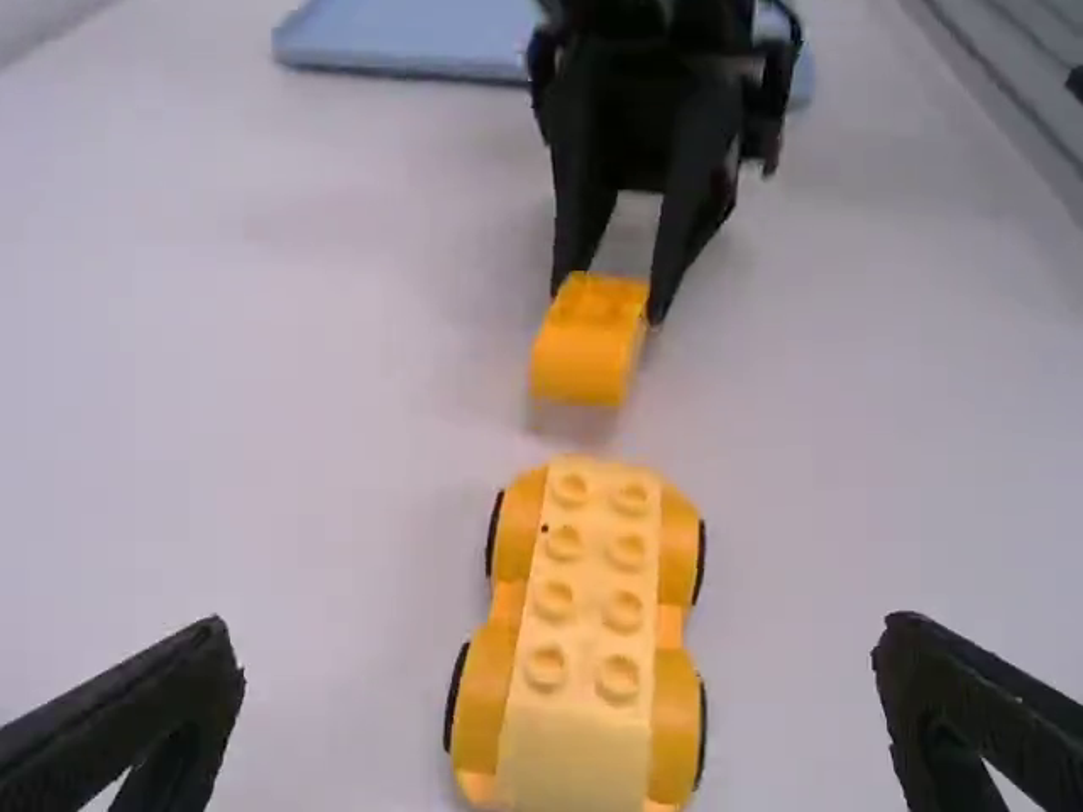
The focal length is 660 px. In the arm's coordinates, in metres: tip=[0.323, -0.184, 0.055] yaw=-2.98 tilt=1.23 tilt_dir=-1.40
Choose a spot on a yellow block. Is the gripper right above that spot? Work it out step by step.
Yellow block: at (588, 342)
Going straight down, the gripper lands at: (564, 772)
Error right in the image: about 0.009 m
Error up in the image: about 0.130 m
Image right, in the arm's axes = (cos(yaw), sin(yaw)) = (cos(-2.98), sin(-2.98)) = (-0.987, -0.161)
Image up, in the arm's axes = (-sin(yaw), cos(yaw)) = (0.161, -0.987)
Move = error right * image right + error up * image up = 0.009 * (-0.987, -0.161) + 0.130 * (0.161, -0.987) = (0.012, -0.130) m
Target = tip + move = (0.323, -0.184) + (0.012, -0.130) = (0.335, -0.314) m
Distance to move = sqrt(0.012^2 + (-0.130)^2) = 0.131 m
Lined up (within 0.02 m)? 0.131 >= 0.02, so no
